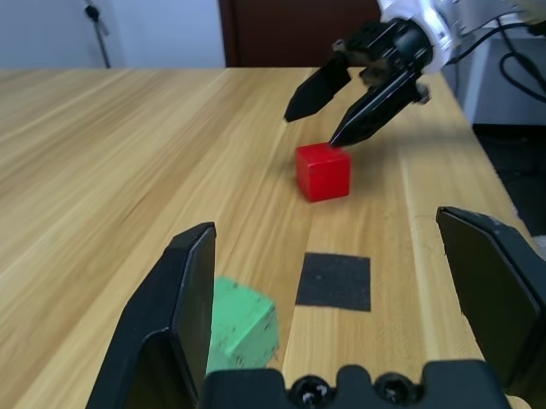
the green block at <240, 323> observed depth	19.8 cm
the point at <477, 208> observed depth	34.3 cm
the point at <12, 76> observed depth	77.0 cm
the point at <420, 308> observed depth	25.2 cm
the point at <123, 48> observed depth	191.0 cm
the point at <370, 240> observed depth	31.4 cm
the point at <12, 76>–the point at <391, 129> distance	72.0 cm
